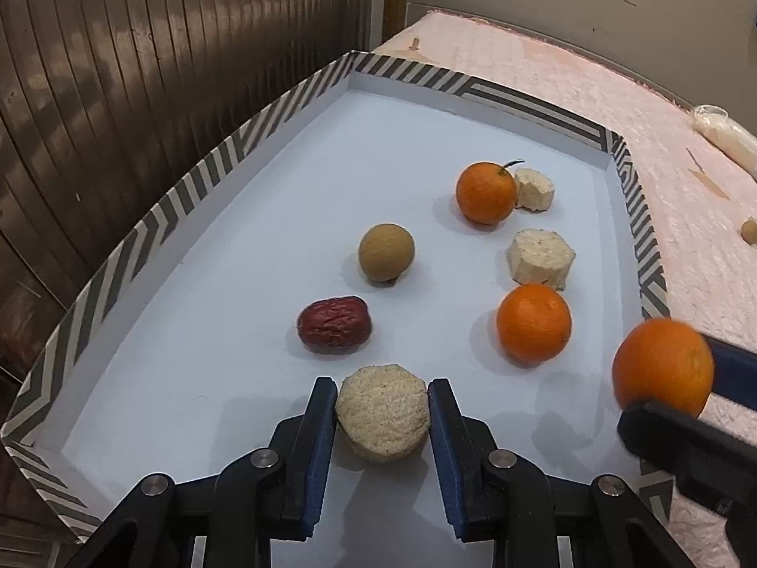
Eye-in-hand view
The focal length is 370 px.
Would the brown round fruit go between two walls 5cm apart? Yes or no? yes
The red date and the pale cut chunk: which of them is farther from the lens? I'd go with the red date.
